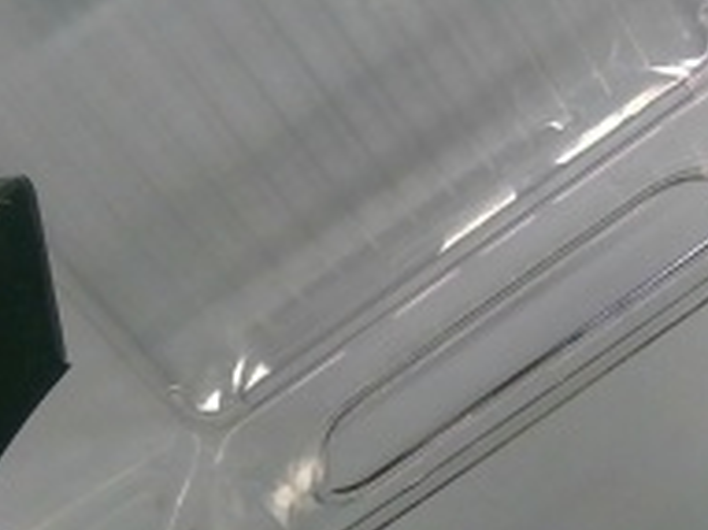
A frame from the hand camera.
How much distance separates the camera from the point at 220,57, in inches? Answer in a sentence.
The point at 220,57 appears at a camera distance of 6.7in.

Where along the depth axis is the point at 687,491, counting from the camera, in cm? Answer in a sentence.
The camera sees the point at 687,491 at a depth of 20.7cm.

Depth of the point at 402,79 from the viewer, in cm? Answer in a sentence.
In camera coordinates, the point at 402,79 has a depth of 17.4cm.

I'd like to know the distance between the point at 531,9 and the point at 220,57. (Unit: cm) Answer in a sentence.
The segment joining the point at 531,9 and the point at 220,57 has a length of 6.7cm.

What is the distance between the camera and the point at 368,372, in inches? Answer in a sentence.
Seen from the camera, the point at 368,372 lies at a depth of 7.6in.

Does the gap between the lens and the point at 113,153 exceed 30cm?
no

